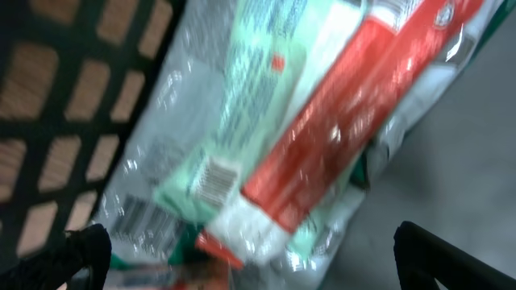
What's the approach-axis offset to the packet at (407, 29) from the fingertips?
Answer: 3.1 centimeters
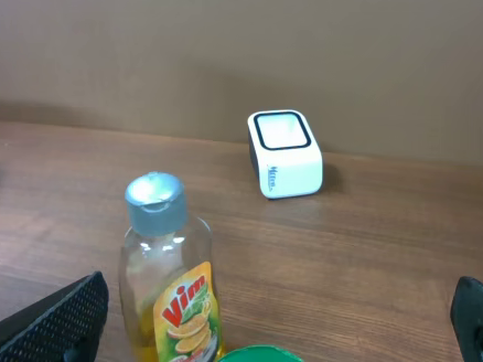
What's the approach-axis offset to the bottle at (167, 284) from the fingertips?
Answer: 8.2 centimeters
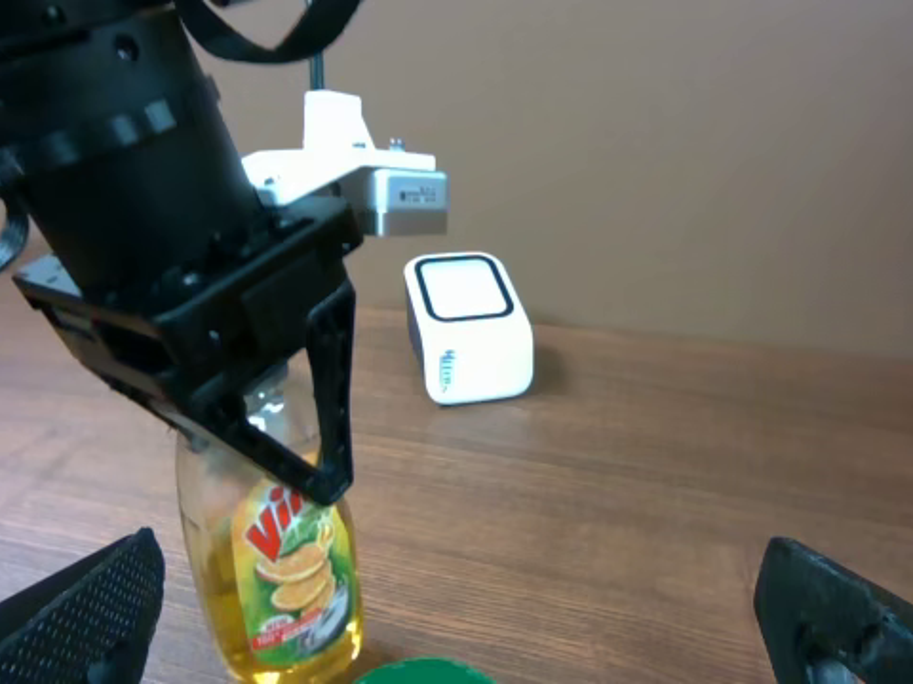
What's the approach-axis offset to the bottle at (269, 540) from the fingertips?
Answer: 9.0 centimeters
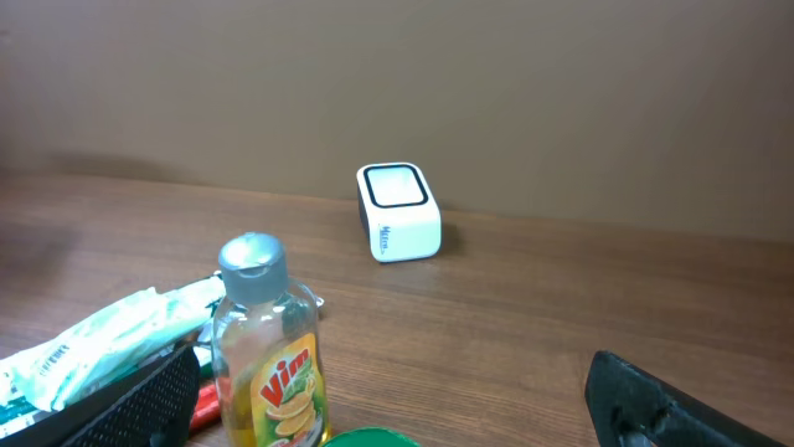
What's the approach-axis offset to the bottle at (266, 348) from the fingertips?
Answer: 8.3 centimeters
